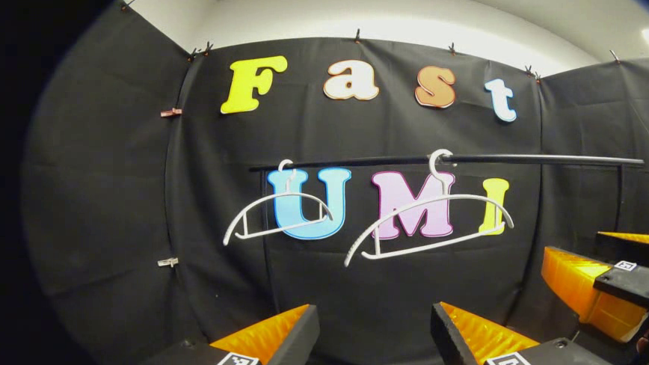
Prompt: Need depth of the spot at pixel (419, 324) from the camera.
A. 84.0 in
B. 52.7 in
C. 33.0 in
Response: C

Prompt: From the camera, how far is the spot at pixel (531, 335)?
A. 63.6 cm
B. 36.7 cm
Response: A

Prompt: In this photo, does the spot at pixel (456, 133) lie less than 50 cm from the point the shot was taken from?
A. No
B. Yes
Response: A

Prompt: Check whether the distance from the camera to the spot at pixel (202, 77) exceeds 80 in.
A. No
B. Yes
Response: A

